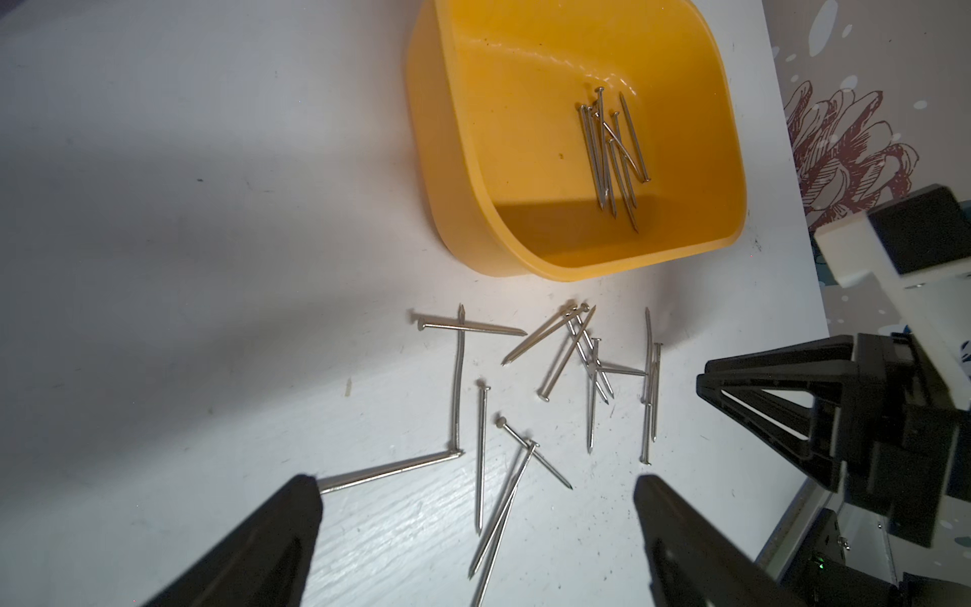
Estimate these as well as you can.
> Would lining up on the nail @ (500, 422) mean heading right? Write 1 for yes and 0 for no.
1
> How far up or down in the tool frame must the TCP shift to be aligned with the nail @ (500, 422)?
The gripper should go 6.1 centimetres down.
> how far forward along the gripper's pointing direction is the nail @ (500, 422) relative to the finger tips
Around 8.3 centimetres forward.
